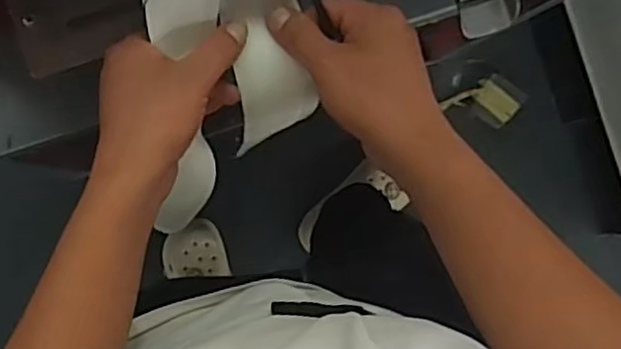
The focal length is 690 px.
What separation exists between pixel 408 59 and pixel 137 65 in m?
0.156

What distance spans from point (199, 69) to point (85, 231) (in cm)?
11.6

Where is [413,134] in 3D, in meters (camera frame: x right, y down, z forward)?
(0.055, -0.022, 0.402)

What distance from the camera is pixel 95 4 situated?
0.446 m

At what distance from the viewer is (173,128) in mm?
389

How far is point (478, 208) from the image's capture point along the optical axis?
15.41 inches

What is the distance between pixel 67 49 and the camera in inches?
17.28

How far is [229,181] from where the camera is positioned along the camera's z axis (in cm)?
126.0

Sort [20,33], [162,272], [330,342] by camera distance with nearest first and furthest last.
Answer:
[330,342], [20,33], [162,272]

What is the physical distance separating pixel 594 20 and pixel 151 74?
0.974 metres

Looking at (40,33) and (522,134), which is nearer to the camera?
(40,33)

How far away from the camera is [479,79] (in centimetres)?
132.3

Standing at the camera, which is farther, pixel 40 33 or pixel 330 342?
pixel 40 33

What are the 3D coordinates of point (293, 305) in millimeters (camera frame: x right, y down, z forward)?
(-11, 79, 417)

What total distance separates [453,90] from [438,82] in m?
0.030

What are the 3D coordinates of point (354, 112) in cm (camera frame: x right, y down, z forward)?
(2.4, -3.5, 41.5)

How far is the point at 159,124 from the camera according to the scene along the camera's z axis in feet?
1.260

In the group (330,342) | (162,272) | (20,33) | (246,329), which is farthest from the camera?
(162,272)

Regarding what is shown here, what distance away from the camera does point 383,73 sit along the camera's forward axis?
413 millimetres

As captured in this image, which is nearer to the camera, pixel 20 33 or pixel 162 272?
pixel 20 33

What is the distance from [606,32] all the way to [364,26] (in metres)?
0.877

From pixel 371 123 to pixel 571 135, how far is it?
3.283ft

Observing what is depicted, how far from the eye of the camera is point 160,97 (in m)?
0.390
